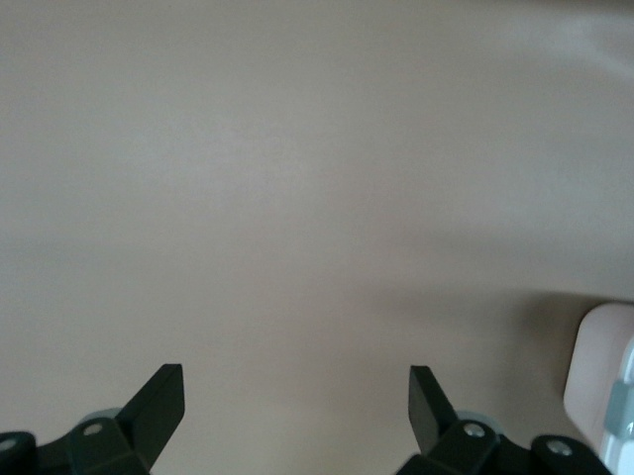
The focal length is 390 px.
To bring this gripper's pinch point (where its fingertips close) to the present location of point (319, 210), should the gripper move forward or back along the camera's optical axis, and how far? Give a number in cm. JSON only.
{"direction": "forward", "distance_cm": 42.1}

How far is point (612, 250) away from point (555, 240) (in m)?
0.08

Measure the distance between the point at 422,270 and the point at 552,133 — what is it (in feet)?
0.89

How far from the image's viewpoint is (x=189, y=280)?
24.07 inches

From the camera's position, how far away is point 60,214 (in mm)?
614

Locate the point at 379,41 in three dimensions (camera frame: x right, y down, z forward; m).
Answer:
(0.086, -0.290, 0.551)

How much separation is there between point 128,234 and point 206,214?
0.13 meters

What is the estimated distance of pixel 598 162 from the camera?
1.804 ft

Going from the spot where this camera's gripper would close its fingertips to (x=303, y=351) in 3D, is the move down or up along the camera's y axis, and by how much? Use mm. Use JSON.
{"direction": "down", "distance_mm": 113}

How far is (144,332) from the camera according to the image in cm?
62.6

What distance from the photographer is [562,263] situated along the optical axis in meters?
0.57

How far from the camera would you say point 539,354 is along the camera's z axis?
1.924ft

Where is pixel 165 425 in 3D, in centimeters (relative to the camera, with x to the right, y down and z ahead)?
(-5.5, 6.6, 13.7)

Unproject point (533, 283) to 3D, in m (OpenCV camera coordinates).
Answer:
(0.322, 0.063, 0.575)

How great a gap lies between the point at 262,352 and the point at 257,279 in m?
0.12

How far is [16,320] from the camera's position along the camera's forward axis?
25.19 inches

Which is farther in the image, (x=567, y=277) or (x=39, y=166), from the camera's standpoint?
(x=39, y=166)

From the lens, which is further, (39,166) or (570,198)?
(39,166)

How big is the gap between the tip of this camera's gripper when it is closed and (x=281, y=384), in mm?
489

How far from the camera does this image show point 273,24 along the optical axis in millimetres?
559

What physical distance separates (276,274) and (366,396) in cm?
24.2

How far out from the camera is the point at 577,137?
21.58 inches

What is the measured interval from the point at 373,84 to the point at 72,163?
0.48 m

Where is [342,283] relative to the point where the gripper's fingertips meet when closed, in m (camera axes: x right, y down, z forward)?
(0.045, 0.002, 0.431)

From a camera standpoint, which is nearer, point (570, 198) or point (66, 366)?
point (570, 198)
